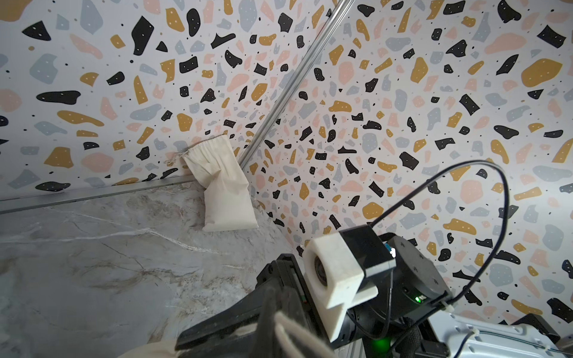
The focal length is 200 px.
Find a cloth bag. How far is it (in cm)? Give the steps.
Position in the image: (209, 159)
Opposite edges: (206, 140), (232, 229)
Size in pixels = sqrt((232 - 206)^2 + (229 - 140)^2) = 93 px
True size: about 27.1 cm
Distance from the camera = focal length * true size / size in pixels = 200 * 27.1 / 93 = 58.3 cm
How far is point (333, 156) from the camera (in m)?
0.723
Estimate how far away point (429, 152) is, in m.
0.600
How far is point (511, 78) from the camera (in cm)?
50.2
